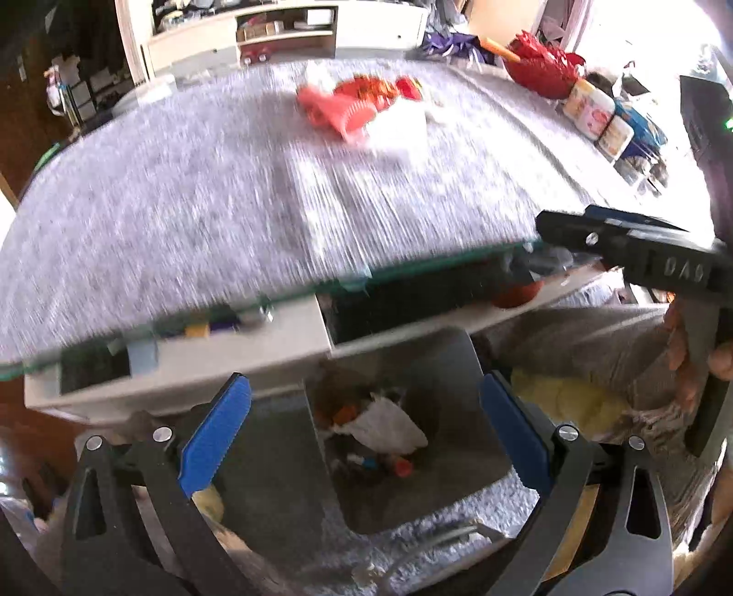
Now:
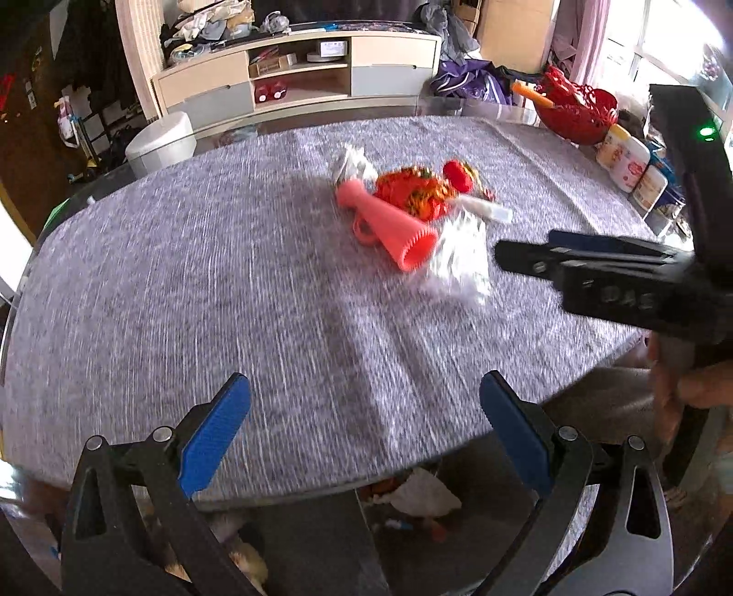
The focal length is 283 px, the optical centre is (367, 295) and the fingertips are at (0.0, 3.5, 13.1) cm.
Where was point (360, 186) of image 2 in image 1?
[319, 90]
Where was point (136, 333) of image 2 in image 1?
[113, 204]
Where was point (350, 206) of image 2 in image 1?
[309, 104]
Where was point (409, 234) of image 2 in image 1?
[347, 107]
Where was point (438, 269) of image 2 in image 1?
[375, 137]
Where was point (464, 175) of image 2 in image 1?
[412, 87]
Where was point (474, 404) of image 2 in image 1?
[405, 231]
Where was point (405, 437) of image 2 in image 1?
[331, 247]
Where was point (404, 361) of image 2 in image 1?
[338, 193]
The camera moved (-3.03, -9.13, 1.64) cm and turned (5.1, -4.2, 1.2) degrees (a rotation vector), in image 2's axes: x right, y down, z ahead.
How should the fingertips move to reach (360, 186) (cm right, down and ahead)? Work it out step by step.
Match in image 1: (319, 90)
Lens distortion: too large to triangulate
Estimated depth ≈ 22.4 cm
Right of the camera ≈ -0.6 cm
Down from the camera ≈ -9.0 cm
From the fingertips = (right, down, depth) - fingertips = (-0.6, -9.0, 22.4) - (0.0, 3.5, 13.1) = (-0.6, -12.5, 9.3) cm
If I closed now, would that point be between the fingertips? no
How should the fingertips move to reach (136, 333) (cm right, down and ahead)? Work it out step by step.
Match in image 1: (113, 204)
Lens distortion: too large to triangulate
Estimated depth ≈ 16.9 cm
Right of the camera ≈ -18.5 cm
Down from the camera ≈ 3.1 cm
From the fingertips = (right, down, depth) - fingertips = (-18.5, 3.1, 16.9) - (0.0, 3.5, 13.1) = (-18.5, -0.4, 3.8) cm
If I closed now, would that point be between the fingertips? no
